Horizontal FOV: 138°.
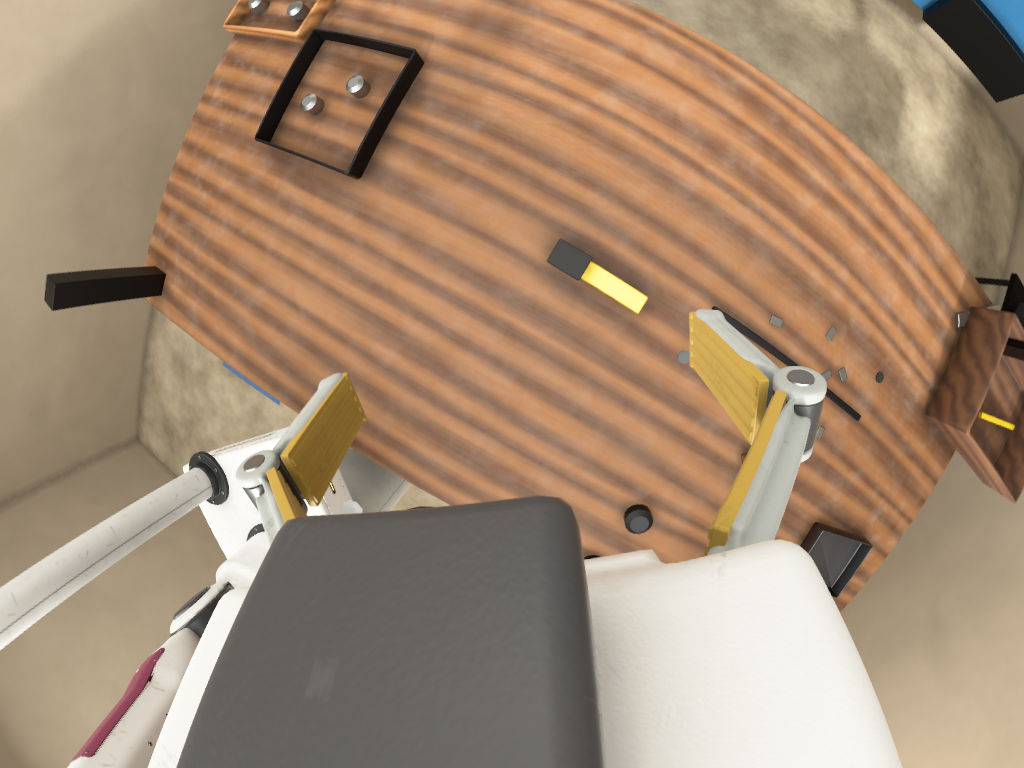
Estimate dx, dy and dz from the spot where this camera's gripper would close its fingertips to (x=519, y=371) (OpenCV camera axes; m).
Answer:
(0.008, -0.011, 0.436)

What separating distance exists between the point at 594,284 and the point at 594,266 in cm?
2.4

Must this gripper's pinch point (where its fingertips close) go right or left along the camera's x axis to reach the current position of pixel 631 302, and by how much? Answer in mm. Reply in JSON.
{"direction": "right", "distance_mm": 156}

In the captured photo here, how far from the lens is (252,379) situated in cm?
67.7

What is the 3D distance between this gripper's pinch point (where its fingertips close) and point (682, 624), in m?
0.137

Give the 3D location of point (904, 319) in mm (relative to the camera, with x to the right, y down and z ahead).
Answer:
(666, -109, 498)

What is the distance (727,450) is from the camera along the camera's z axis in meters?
0.594

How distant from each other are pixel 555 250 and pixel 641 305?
13.4 centimetres

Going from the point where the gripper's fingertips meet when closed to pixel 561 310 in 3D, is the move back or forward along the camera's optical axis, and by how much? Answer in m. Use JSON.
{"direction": "forward", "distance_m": 0.408}

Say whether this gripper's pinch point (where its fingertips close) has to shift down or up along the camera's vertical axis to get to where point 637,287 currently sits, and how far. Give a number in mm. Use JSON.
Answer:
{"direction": "up", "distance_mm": 126}

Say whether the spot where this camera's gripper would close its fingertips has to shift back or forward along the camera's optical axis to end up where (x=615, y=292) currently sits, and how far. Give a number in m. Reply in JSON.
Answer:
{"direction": "forward", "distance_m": 0.368}

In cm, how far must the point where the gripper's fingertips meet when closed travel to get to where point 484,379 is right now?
44.8

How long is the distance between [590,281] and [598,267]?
2.2 centimetres

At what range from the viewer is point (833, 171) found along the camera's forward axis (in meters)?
0.469

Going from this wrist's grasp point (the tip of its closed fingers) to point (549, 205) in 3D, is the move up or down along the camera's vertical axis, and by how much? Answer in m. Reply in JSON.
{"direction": "up", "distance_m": 0.238}

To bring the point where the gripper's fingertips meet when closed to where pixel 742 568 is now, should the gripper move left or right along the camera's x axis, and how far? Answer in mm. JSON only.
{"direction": "right", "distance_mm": 27}

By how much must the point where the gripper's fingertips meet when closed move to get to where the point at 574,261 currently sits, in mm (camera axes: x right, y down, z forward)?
(78, -151, 356)

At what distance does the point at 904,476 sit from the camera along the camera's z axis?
1.822ft

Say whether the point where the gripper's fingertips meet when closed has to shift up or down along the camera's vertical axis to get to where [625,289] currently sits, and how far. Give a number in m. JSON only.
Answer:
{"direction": "up", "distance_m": 0.117}

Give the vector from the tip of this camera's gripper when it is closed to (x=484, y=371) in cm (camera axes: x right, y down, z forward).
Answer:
(-4.2, -1.1, 44.3)
